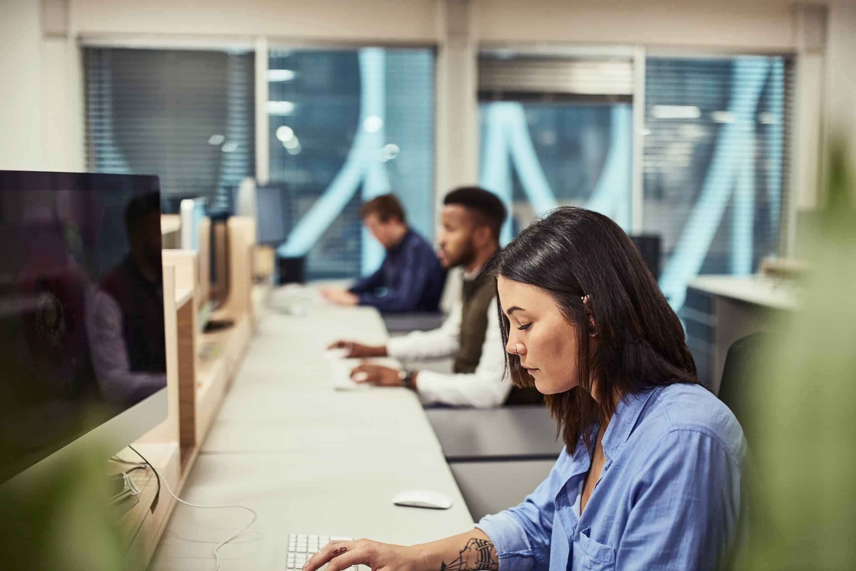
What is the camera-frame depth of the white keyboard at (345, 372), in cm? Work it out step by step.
Opposite edges: (333, 387), (369, 387)
Actual size across the view ≈ 11.2 cm
Apparent size = 369 − 333 = 36 px
Focal length ≈ 750 px
Distance = focal length × actual size / apparent size = 750 × 11.2 / 36 = 233.3 cm
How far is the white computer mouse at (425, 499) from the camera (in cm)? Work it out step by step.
Opposite edges: (392, 499), (452, 504)
Actual size across the view ≈ 10.9 cm
Apparent size = √((452 − 392)² + (504 − 499)²) = 60 px
Distance = focal length × actual size / apparent size = 750 × 10.9 / 60 = 136.2 cm
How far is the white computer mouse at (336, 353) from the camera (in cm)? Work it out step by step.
Opposite edges: (324, 354), (347, 354)
Actual size across the view ≈ 8.6 cm
Apparent size = 347 − 324 = 23 px
Distance = focal length × actual size / apparent size = 750 × 8.6 / 23 = 280.4 cm
